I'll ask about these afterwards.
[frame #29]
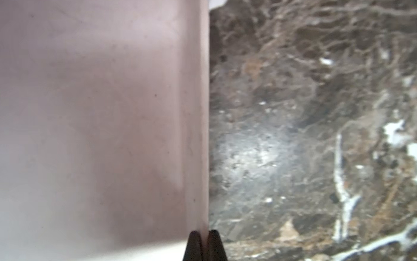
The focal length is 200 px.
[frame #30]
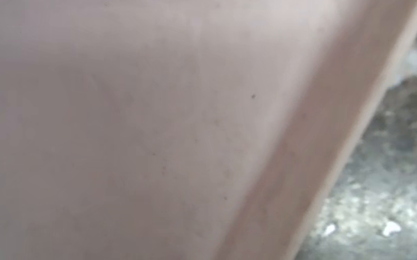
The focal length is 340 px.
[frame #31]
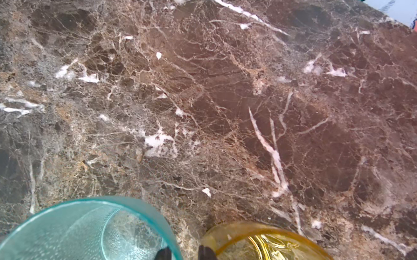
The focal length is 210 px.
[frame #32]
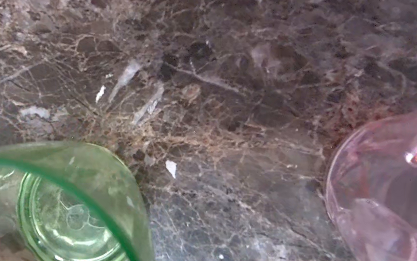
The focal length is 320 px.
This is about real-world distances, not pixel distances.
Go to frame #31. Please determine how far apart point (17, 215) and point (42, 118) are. 3.3 inches
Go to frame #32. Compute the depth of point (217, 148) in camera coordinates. 6.5 inches
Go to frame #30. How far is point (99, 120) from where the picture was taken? 3.1 inches
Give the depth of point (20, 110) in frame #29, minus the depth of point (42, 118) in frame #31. -4.4 inches
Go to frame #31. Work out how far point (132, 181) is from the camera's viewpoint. 7.4 inches
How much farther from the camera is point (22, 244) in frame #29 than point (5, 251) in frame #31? 0.8 inches
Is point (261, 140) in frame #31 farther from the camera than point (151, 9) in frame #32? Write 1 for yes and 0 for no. 1
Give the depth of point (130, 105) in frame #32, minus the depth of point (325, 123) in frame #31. -2.7 inches
